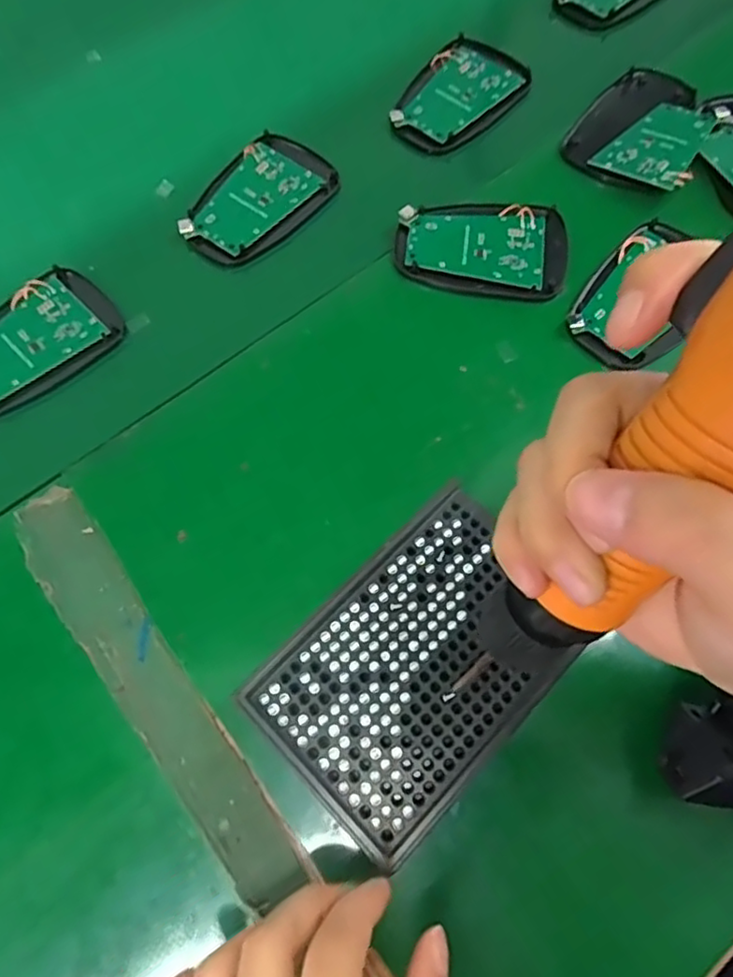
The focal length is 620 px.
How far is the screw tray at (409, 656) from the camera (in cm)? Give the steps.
Opposite edges: (272, 741), (492, 521)
Actual span: about 13.5 cm
Span in pixels = sqrt((492 - 272)^2 + (741 - 521)^2) = 311 px
Distance = focal length * actual span / span in pixels = 620 * 13.5 / 311 = 26.9 cm
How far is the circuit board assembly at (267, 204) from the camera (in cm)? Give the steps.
Opposite edges: (312, 150), (205, 257)
Actual span: about 9.2 cm
Span in pixels = sqrt((312 - 205)^2 + (257 - 150)^2) = 151 px
Distance = focal length * actual span / span in pixels = 620 * 9.2 / 151 = 37.8 cm
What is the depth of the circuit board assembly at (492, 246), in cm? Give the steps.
Opposite edges: (395, 238), (568, 258)
Actual span: about 10.0 cm
Span in pixels = sqrt((568 - 395)^2 + (258 - 238)^2) = 174 px
Distance = focal length * actual span / span in pixels = 620 * 10.0 / 174 = 35.6 cm
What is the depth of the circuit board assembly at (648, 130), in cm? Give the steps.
Opposite edges: (669, 75), (610, 180)
Actual span: about 7.3 cm
Span in pixels = sqrt((669 - 610)^2 + (180 - 75)^2) = 120 px
Distance = focal length * actual span / span in pixels = 620 * 7.3 / 120 = 37.7 cm
